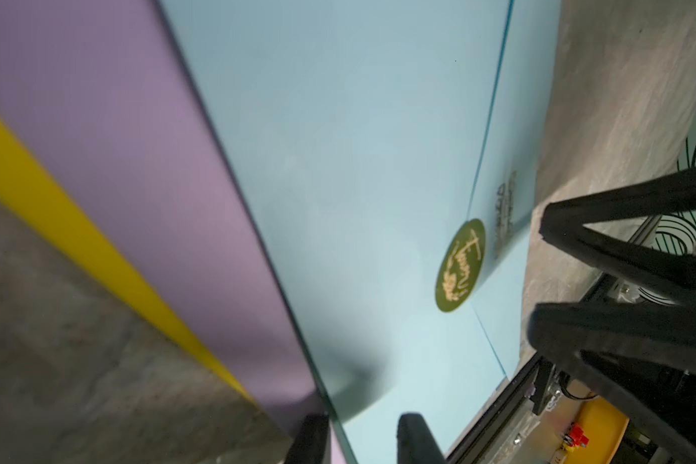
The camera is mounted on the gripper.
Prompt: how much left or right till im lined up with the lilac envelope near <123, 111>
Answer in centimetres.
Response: Should be 3.3 cm left.

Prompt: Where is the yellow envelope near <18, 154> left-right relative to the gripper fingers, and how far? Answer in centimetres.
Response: 4.2 cm left or so.

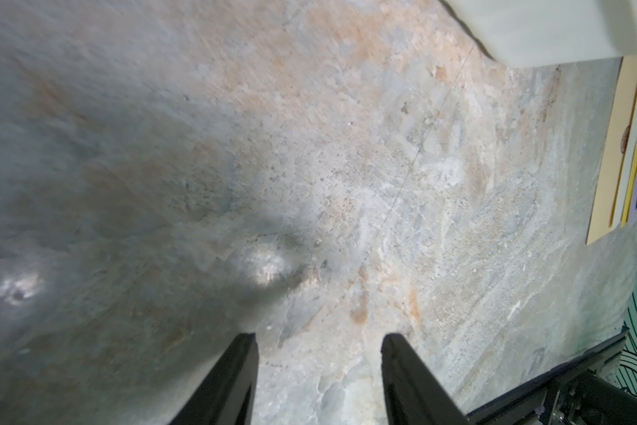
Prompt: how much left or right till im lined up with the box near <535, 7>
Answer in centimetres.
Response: Should be 8.7 cm right.

